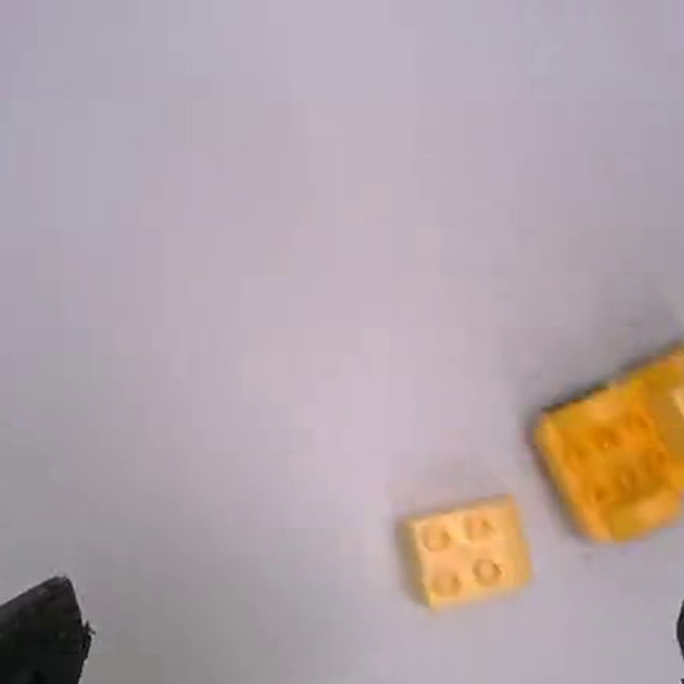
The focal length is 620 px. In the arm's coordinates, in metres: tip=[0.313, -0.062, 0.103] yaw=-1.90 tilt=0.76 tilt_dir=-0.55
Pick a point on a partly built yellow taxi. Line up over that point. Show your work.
Partly built yellow taxi: pixel (617, 456)
Where the gripper would land: (306, 579)
Offset right in the image ≈ 0.120 m
Offset up in the image ≈ 0.045 m
Image right, in the arm's axes = (cos(yaw), sin(yaw)) = (cos(-1.90), sin(-1.90)) = (-0.323, -0.946)
Image up, in the arm's axes = (-sin(yaw), cos(yaw)) = (0.946, -0.323)
Move = offset right × image right + offset up × image up = 0.120 × (-0.323, -0.946) + 0.045 × (0.946, -0.323) = (0.004, -0.128) m
New position = tip + move = (0.313, -0.062) + (0.004, -0.128) = (0.317, -0.190) m
Length of the move = √(0.004² + (-0.128)²) = 0.128 m
Lined up to begin with (within 0.02 m)? 0.128 ≥ 0.02, so no
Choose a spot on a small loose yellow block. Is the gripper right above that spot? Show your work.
Small loose yellow block: pixel (467, 551)
Where the gripper would land: (306, 579)
Offset right in the image ≈ 0.057 m
Offset up in the image ≈ 0.009 m
Image right, in the arm's axes = (cos(yaw), sin(yaw)) = (cos(-1.90), sin(-1.90)) = (-0.323, -0.946)
Image up, in the arm's axes = (-sin(yaw), cos(yaw)) = (0.946, -0.323)
Move = offset right × image right + offset up × image up = 0.057 × (-0.323, -0.946) + 0.009 × (0.946, -0.323) = (-0.010, -0.057) m
New position = tip + move = (0.313, -0.062) + (-0.010, -0.057) = (0.303, -0.119) m
Length of the move = √((-0.010)² + (-0.057)²) = 0.058 m
Lined up (within 0.02 m)? 0.058 ≥ 0.02, so no
